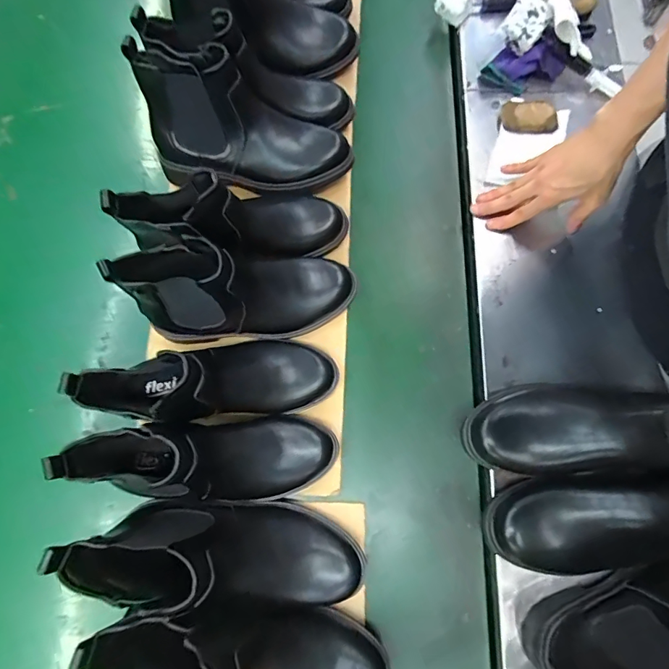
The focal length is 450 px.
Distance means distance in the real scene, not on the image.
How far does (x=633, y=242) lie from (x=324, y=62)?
468mm

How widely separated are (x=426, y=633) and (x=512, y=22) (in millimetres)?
758

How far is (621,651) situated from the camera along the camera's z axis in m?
0.378

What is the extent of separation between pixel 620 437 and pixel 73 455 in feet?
1.647

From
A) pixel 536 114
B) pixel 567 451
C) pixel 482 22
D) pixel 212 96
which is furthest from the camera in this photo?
pixel 482 22

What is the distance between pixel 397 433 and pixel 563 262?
30.1 cm

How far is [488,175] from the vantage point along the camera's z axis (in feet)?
1.953

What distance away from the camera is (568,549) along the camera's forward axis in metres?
0.448

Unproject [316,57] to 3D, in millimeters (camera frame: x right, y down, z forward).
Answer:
(-25, -387, 623)

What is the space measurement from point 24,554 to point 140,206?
0.434 meters

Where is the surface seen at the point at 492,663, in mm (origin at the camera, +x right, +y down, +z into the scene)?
(169, 353, 477)

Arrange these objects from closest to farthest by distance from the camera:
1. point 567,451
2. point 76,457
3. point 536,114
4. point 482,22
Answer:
1. point 76,457
2. point 567,451
3. point 536,114
4. point 482,22

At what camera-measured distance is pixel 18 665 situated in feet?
1.601

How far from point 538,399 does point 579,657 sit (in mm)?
231

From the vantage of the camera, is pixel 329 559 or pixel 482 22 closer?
pixel 329 559

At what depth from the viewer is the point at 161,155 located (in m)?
0.588

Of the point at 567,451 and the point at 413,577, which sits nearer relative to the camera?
the point at 567,451

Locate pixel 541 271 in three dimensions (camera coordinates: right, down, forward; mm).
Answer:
(261, -80, 563)

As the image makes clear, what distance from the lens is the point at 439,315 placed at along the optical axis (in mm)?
575

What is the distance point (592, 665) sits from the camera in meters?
0.378

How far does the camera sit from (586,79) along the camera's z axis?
0.623 metres

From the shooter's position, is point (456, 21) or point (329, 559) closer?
point (329, 559)

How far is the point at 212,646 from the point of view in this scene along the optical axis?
37.9 centimetres
